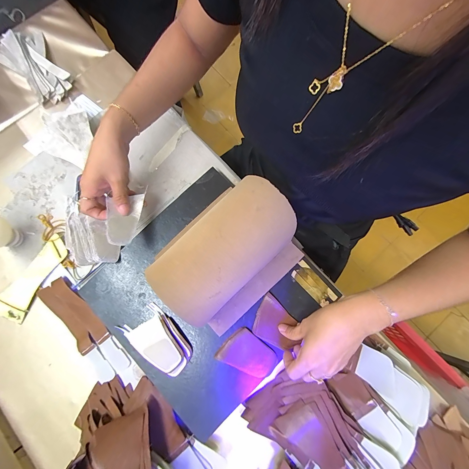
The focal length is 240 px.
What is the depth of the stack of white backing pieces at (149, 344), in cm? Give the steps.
Edge pixels: (125, 324), (171, 376)
Real span ≈ 10.5 cm
Span in pixels = √((171 - 125)² + (376 - 324)²) = 69 px
Depth = focal length · real span / span in pixels = 240 · 10.5 / 69 = 36.5 cm
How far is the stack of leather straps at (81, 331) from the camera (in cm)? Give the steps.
Edge pixels: (50, 283), (119, 373)
Real span ≈ 18.5 cm
Span in pixels = √((119 - 50)² + (373 - 283)²) = 113 px
Depth = focal length · real span / span in pixels = 240 · 18.5 / 113 = 39.3 cm
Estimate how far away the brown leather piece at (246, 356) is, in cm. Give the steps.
Edge pixels: (227, 339), (270, 374)
Real span ≈ 8.4 cm
Span in pixels = √((270 - 227)² + (374 - 339)²) = 55 px
Depth = focal length · real span / span in pixels = 240 · 8.4 / 55 = 36.7 cm
